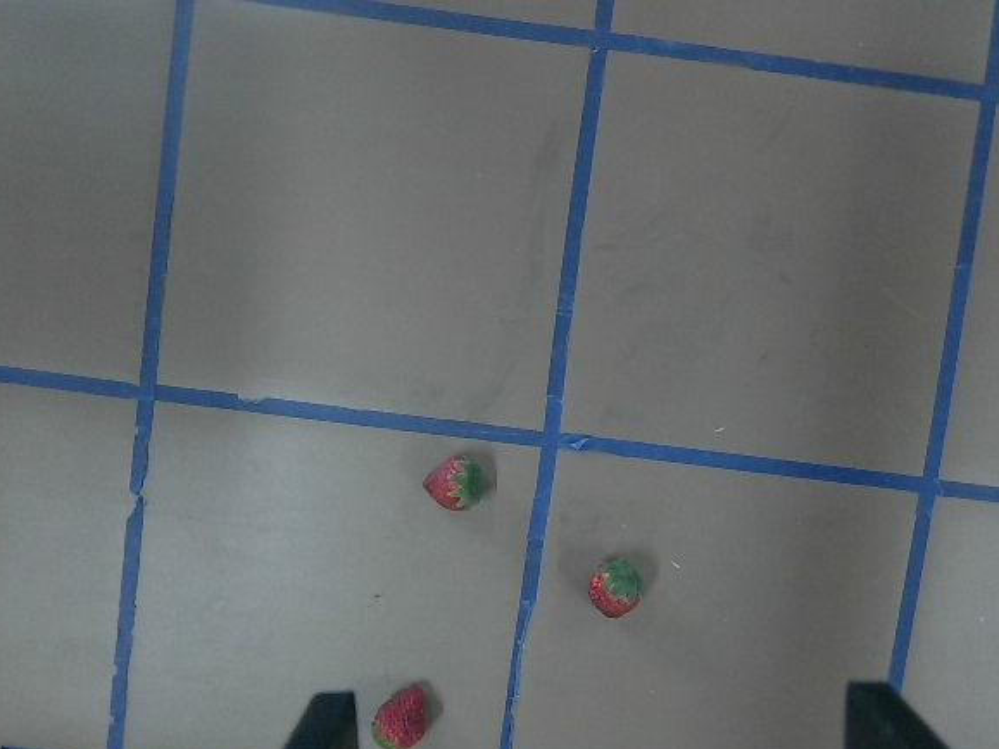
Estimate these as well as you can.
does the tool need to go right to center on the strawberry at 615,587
Yep.

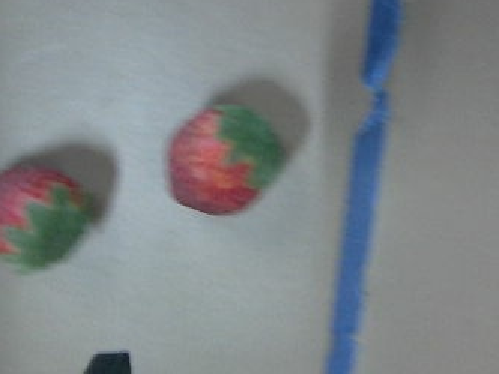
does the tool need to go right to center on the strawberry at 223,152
Nope.

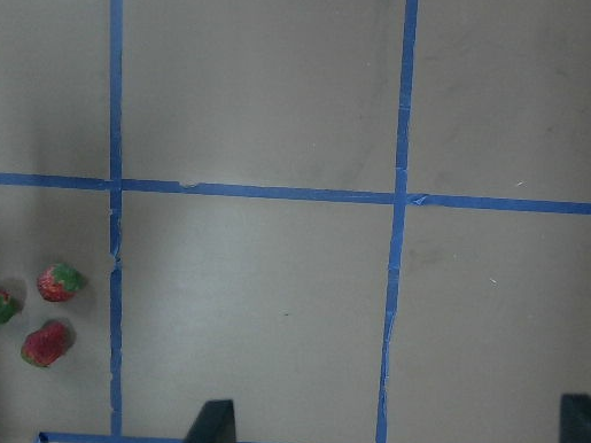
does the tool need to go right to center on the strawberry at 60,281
Nope.

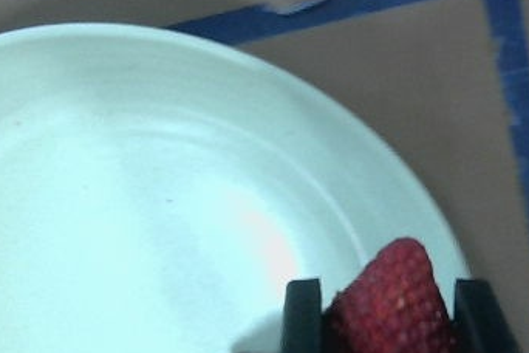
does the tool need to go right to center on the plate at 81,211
Nope.

